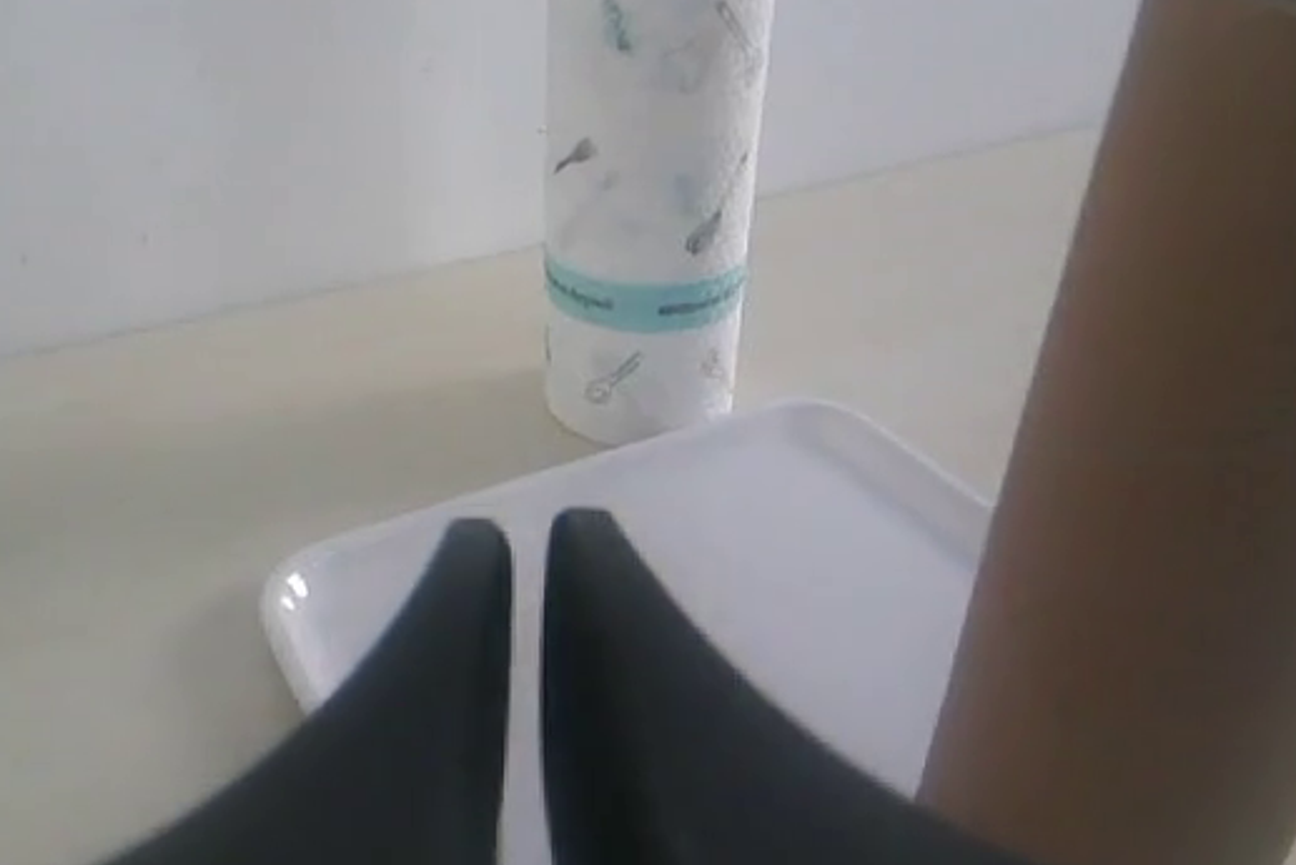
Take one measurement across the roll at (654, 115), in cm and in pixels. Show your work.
True span: about 7.9 cm
Edge pixels: (548, 114), (761, 117)
Span in pixels = sqrt((761 - 548)^2 + (117 - 114)^2) = 213 px
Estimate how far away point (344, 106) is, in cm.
59.3
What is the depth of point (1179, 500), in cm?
13.8
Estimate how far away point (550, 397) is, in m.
0.530
